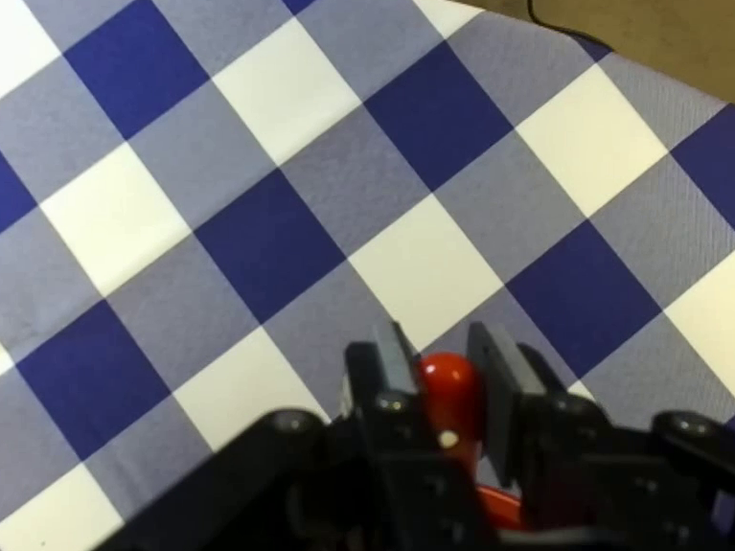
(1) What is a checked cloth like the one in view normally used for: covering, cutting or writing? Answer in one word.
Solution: Covering
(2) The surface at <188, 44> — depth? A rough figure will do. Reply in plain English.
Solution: The camera is 27 centimeters from the surface at <188, 44>.
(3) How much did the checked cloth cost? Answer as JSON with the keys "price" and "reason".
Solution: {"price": null, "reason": "The photo can't show what the cloth cost."}
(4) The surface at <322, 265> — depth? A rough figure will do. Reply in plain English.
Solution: That's 26 centimeters.
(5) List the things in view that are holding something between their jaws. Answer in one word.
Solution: Gripper
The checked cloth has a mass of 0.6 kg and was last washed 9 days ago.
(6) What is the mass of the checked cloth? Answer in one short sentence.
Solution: The checked cloth has a mass of 0.6 kg.
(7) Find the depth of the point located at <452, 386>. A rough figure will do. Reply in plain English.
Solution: That's 16 centimeters.
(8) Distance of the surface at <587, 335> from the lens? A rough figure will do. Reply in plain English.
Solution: Looks like 27 centimeters.
